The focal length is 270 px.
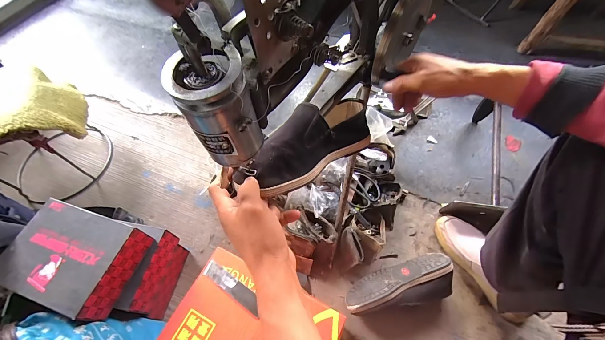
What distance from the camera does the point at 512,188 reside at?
2.462ft

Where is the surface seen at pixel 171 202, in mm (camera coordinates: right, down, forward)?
(-389, 96, 804)

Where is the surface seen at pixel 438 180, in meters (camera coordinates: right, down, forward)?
(0.403, 0.030, 0.800)

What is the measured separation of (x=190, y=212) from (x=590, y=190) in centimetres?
83.4

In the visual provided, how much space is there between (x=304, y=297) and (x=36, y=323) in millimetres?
467

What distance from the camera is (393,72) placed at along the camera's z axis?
0.439 meters

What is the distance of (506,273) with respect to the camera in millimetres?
536

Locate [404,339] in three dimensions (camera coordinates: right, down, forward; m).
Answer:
(0.231, 0.382, 0.611)

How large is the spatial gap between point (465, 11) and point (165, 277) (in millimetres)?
1407

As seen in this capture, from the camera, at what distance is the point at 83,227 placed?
527mm

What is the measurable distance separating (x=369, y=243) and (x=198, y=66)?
59.0 centimetres

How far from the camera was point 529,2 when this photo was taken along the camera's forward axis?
0.989 meters

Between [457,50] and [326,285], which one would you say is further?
[457,50]

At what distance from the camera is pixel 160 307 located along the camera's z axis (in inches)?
24.68

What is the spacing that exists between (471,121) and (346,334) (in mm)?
748

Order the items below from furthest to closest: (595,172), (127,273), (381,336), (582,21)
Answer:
(582,21)
(381,336)
(127,273)
(595,172)

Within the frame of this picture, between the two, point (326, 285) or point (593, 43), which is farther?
point (593, 43)

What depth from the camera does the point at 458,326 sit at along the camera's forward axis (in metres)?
0.615

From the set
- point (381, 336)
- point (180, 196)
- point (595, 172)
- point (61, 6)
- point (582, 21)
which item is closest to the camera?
point (595, 172)

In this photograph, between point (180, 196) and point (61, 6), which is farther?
point (61, 6)

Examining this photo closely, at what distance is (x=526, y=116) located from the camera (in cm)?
36.9

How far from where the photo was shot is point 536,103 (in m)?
0.343

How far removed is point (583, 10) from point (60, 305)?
1.644 m
